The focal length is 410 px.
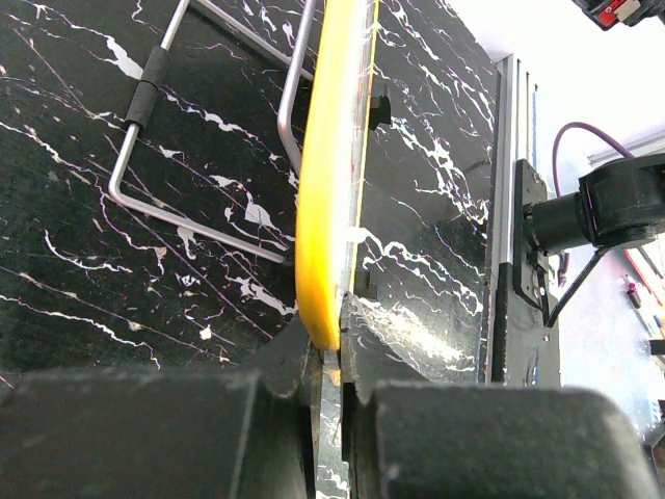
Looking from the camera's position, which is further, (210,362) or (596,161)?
(596,161)

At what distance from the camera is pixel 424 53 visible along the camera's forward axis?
44.6cm

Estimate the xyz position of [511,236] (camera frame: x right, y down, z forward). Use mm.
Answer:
(209, -20, 475)

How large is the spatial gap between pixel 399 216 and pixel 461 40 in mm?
318

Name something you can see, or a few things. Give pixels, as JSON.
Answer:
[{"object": "wire stand", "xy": [214, 234]}]

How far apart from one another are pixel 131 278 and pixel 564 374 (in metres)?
0.493

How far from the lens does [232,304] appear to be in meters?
0.230

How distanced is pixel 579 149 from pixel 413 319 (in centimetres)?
62.7

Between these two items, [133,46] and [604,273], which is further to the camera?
[604,273]

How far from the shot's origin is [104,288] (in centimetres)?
19.0

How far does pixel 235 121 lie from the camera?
0.853 ft

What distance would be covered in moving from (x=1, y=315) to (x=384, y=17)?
0.408 meters

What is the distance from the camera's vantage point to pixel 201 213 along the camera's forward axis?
0.230m

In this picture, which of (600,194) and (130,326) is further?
(600,194)

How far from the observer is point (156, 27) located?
9.41 inches

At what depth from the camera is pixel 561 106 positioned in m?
0.731

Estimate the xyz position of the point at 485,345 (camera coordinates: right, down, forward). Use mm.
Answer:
(151, 92, 401)

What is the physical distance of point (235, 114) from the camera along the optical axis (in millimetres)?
261
